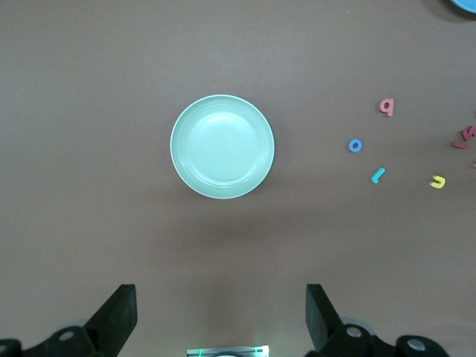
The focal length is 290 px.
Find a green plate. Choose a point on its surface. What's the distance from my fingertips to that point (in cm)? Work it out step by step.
Where the fingertips would meet: pixel (222, 290), depth ≈ 16.4 cm
Green plate: pixel (222, 141), depth ≈ 56.3 cm
Ahead = object depth - fingertip depth = 56.3 - 16.4 = 39.9 cm
Right of the fingertips ≈ -2.5 cm
Down from the fingertips ≈ -14.0 cm
Total distance = sqrt(ahead^2 + right^2 + down^2) = sqrt(39.9^2 + (-2.5)^2 + (-14.0)^2) = 42.4 cm
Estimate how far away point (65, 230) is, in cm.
61.0
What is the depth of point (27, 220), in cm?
60.6
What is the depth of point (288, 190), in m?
0.588
